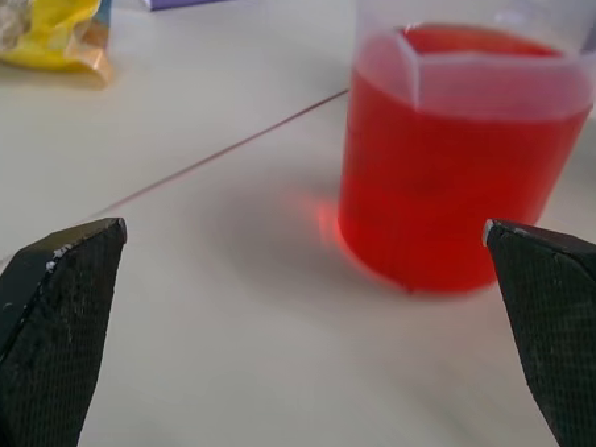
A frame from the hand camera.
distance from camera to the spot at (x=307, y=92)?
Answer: 34.1 centimetres
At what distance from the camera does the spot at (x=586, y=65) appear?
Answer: 16.8 centimetres
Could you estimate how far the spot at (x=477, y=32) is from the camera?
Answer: 20.9 centimetres
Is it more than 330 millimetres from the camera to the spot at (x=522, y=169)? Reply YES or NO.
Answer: NO
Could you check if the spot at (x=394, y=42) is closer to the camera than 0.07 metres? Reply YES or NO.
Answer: NO
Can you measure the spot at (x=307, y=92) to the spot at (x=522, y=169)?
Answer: 18.9 centimetres
